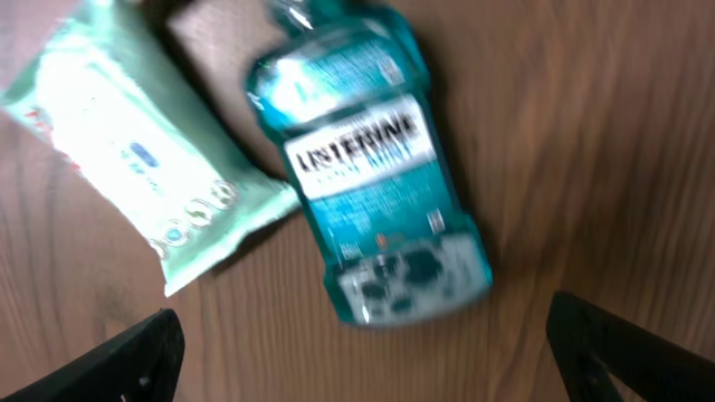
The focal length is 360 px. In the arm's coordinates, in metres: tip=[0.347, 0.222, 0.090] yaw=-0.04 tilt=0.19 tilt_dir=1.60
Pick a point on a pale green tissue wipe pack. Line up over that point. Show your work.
Pale green tissue wipe pack: pixel (101, 96)
Spot straight below the gripper: (356, 242)
Error right in the picture ≈ -0.110 m
Error up in the picture ≈ 0.062 m
Picture right, in the arm's axes = (cos(yaw), sin(yaw)) = (cos(-0.04), sin(-0.04)) = (0.999, -0.040)
Picture up, in the arm's axes = (-sin(yaw), cos(yaw)) = (0.040, 0.999)
Move = error right × picture right + error up × picture up = -0.110 × (0.999, -0.040) + 0.062 × (0.040, 0.999) = (-0.107, 0.066) m
Goal = tip + move = (0.347, 0.222) + (-0.107, 0.066) = (0.240, 0.288) m
Distance to move = √((-0.107)² + 0.066²) = 0.126 m
Already lined up (within 0.02 m)? 0.126 ≥ 0.02, so no
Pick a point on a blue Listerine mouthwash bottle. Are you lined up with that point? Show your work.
Blue Listerine mouthwash bottle: pixel (339, 85)
Spot straight below the gripper: (356, 242)
Error right in the picture ≈ -0.008 m
Error up in the picture ≈ 0.067 m
Picture right, in the arm's axes = (cos(yaw), sin(yaw)) = (cos(-0.04), sin(-0.04)) = (0.999, -0.040)
Picture up, in the arm's axes = (-sin(yaw), cos(yaw)) = (0.040, 0.999)
Move = error right × picture right + error up × picture up = -0.008 × (0.999, -0.040) + 0.067 × (0.040, 0.999) = (-0.005, 0.067) m
Goal = tip + move = (0.347, 0.222) + (-0.005, 0.067) = (0.342, 0.289) m
Distance to move = √((-0.005)² + 0.067²) = 0.067 m
Lined up (within 0.02 m)? 0.067 ≥ 0.02, so no
